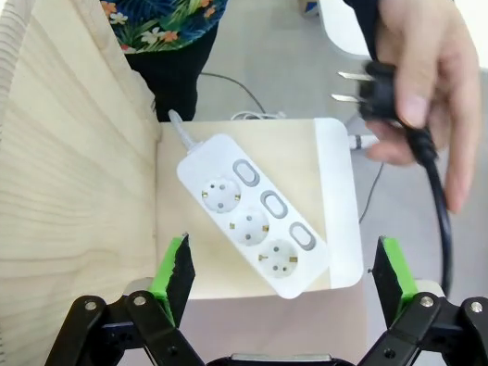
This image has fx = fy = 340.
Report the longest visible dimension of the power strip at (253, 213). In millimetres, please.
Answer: I'd say 178 millimetres.
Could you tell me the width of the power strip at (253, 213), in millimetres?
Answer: About 68 millimetres.
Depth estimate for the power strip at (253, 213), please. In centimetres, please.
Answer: 32.2 centimetres, roughly.
